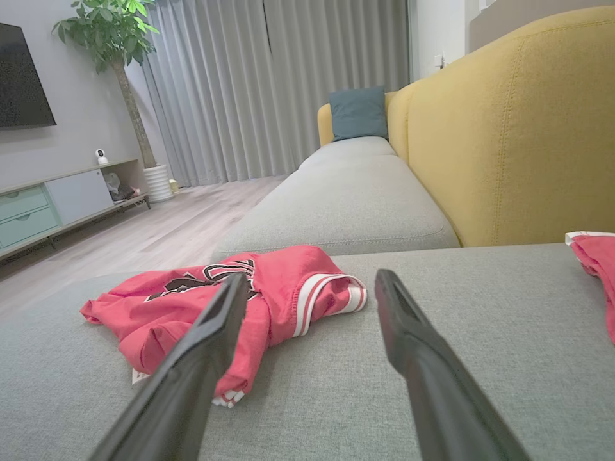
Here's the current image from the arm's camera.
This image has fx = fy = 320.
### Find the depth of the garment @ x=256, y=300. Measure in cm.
Approx. 28.5 cm.

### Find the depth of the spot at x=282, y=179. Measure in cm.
Approx. 361.0 cm.

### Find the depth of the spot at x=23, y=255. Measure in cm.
Approx. 224.2 cm.

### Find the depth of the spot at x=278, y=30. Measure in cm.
Approx. 343.5 cm.

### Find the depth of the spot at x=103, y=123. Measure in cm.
Approx. 310.1 cm.

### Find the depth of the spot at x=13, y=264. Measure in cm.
Approx. 209.4 cm.

